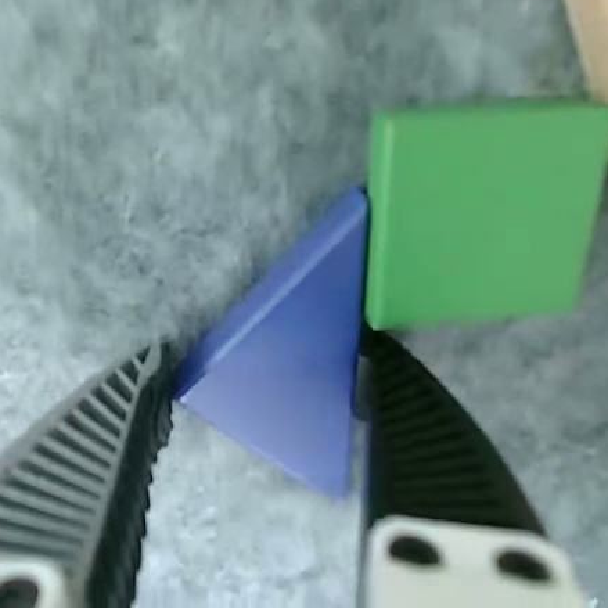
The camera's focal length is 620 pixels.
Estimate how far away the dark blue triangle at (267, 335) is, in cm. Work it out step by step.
True size ≈ 2.7 cm
Endpoints: (208, 332), (357, 342)
Size in the image = √((357 − 208)² + (342 − 332)²) = 149 px
Depth = focal length × true size ÷ size in the image = 620 × 2.7 ÷ 149 = 11.2 cm
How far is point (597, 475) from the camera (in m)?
0.136
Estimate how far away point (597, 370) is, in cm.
12.4
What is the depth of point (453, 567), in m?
0.071
